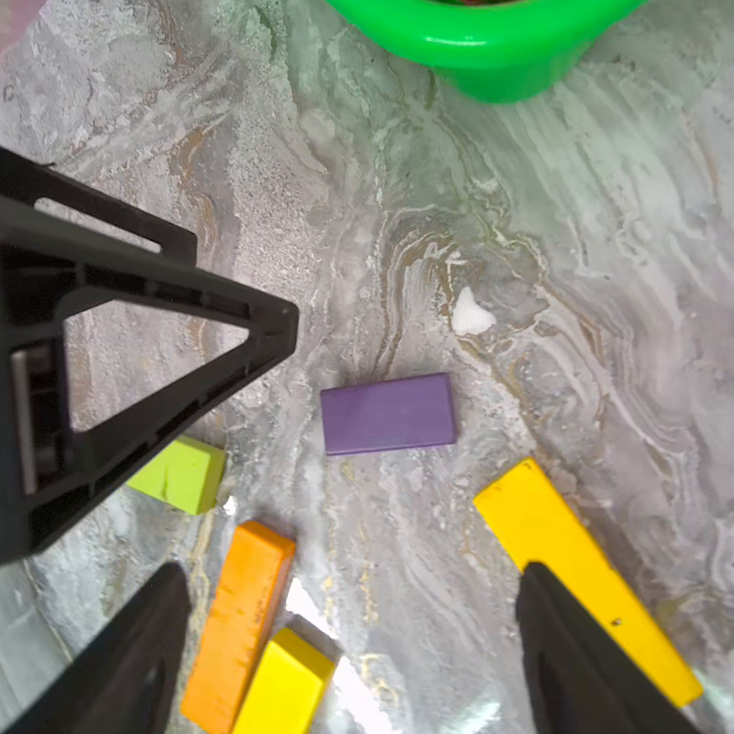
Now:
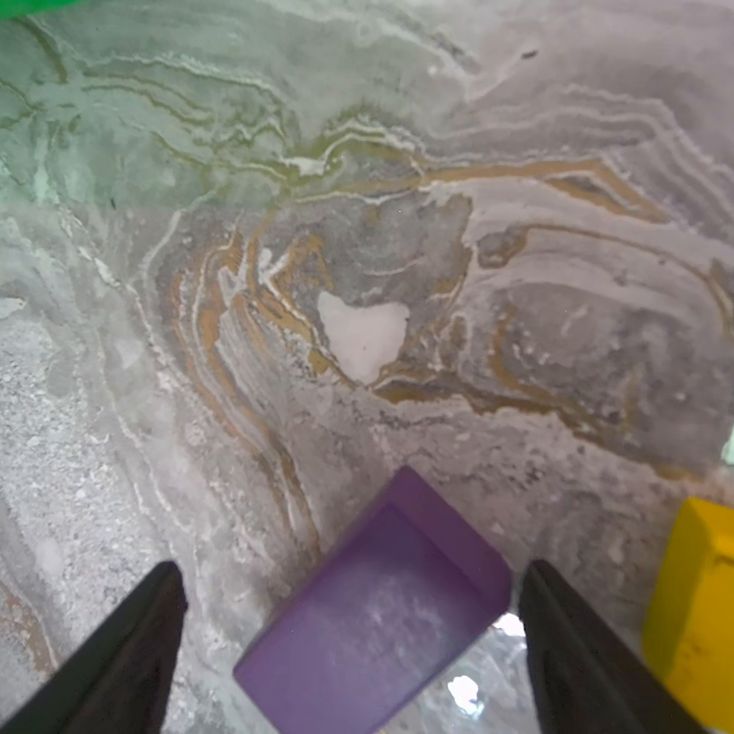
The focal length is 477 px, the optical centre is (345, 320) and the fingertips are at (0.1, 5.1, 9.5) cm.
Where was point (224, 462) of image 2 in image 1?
[369, 314]
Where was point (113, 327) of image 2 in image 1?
[363, 220]
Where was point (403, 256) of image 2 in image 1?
[509, 302]
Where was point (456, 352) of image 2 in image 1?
[501, 351]
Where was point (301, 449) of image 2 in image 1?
[408, 336]
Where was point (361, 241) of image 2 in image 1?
[498, 283]
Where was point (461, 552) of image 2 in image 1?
[450, 414]
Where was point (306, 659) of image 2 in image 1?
[358, 407]
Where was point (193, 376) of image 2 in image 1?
[384, 270]
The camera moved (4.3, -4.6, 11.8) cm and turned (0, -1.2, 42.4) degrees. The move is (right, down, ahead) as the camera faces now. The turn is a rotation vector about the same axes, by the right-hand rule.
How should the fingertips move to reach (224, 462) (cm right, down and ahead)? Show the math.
Same point in image 1: (369, 314)
Lens distortion: small
With the camera's turn undone = (369, 314) rotated by (0, 1.2, -42.4) degrees = (368, 296)
Shift in y = 296 - 462 = -166 px
Pixels from centre = 296 - 320 = -24 px
Depth = (focal length · move down - pixels from centre · move ahead) / shift = (477 · (-4.6) - (-24) · 11.8) / (-166) = (-2194.2 - (-283.2)) / (-166) = -1911 / (-166) = 11.5 cm
Right of the camera ≈ -2.9 cm
Down from the camera ≈ 3.2 cm
From the fingertips = (right, down, depth) - fingertips = (-2.9, 3.2, 11.5) - (0.1, 5.1, 9.5) = (-3.0, -1.9, 2.0) cm
Is that point where the fingertips would close? no
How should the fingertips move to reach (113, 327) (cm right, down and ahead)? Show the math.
Same point in image 1: (363, 220)
Lens distortion: small
With the camera's turn undone = (363, 220) rotated by (0, 1.2, -42.4) degrees = (300, 231)
Shift in x = 300 - 113 = 187 px
Pixels from centre = 300 - 345 = -45 px
Depth = (focal length · move right - pixels from centre · move ahead) / shift = (477 · 4.3 - (-45) · 11.8) / 187 = (2051.1 - (-531)) / 187 = 2582.1 / 187 = 13.8 cm
Right of the camera = (x - centre x) · depth / focal length = (113 - 345) · 13.8 / 477 = -6.7 cm
Down from the camera = (y - centre y) · depth / focal length = (327 - 320) · 13.8 / 477 = 0.2 cm
From the fingertips = (right, down, depth) - fingertips = (-6.7, 0.2, 13.8) - (0.1, 5.1, 9.5) = (-6.8, -4.9, 4.3) cm
Is that point where the fingertips would close? no
